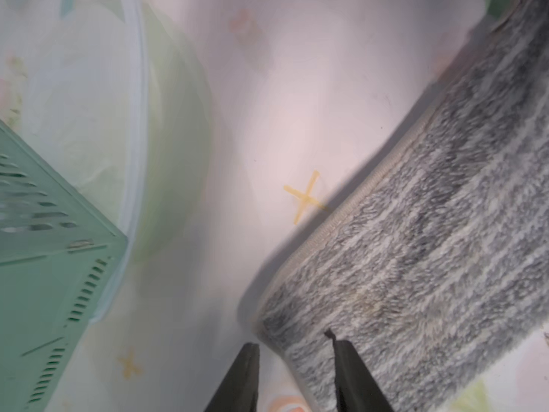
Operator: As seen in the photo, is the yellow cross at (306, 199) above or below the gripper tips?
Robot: above
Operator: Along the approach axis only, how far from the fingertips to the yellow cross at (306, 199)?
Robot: 7.5 centimetres
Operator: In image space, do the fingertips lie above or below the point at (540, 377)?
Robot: above
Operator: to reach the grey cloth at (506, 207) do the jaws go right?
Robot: yes
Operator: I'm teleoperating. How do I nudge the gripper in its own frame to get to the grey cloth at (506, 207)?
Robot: right by 10.3 centimetres, up by 2.7 centimetres and forward by 4.7 centimetres
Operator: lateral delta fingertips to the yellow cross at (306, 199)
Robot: right by 0.4 centimetres
